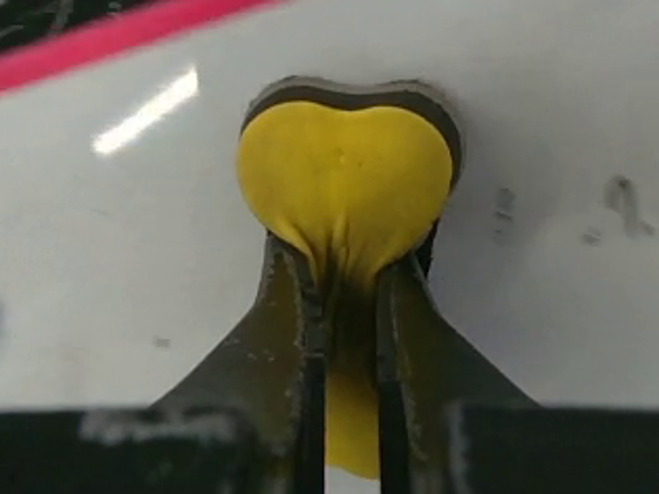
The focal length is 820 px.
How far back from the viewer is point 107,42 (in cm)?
13.8

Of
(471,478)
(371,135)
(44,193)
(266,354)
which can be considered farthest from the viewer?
(44,193)

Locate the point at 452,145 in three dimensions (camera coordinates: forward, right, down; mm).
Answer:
(127, 19, -16)

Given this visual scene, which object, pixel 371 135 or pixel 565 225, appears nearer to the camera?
pixel 371 135

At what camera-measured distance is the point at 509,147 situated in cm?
14.5

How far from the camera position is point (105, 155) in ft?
0.483

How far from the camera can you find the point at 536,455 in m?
0.036

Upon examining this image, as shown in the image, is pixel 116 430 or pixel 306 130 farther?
pixel 306 130

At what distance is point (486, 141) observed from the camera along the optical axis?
14.5cm

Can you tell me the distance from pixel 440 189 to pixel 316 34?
0.114 ft

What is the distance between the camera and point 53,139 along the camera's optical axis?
14.5 centimetres

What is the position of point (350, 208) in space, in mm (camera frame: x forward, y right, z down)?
(128, 3, -6)

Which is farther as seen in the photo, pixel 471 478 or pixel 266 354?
pixel 266 354

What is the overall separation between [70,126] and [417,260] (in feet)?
0.213

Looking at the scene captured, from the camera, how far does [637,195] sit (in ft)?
0.496

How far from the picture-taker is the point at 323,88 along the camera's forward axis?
0.431 feet

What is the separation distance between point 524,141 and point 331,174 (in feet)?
0.131

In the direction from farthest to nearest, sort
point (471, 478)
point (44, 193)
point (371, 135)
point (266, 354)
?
point (44, 193), point (371, 135), point (266, 354), point (471, 478)

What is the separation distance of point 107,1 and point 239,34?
306 mm

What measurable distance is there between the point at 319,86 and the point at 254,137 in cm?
1.4

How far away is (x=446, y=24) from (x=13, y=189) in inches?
3.25

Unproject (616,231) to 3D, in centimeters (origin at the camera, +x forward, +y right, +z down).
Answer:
(15.5, 5.5, -0.3)

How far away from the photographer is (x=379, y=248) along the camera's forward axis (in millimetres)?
130
